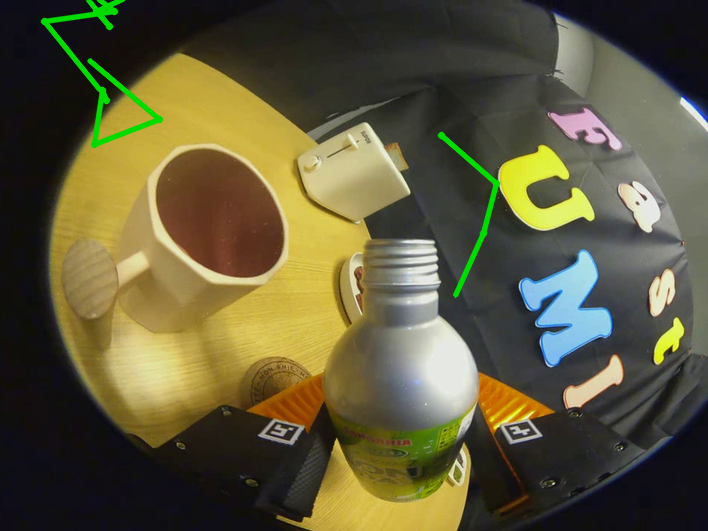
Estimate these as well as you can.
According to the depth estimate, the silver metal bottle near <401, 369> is 7.2 centimetres from the camera.
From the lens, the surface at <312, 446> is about 6.3 centimetres away.
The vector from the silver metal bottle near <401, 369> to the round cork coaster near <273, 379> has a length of 12.7 centimetres.
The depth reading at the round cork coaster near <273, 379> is 15.6 centimetres.
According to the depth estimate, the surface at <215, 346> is 13.5 centimetres from the camera.
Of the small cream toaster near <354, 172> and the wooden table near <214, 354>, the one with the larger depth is the small cream toaster.
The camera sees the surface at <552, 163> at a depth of 51.6 centimetres.
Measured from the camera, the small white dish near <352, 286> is 30.1 centimetres away.
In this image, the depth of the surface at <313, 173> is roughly 39.4 centimetres.
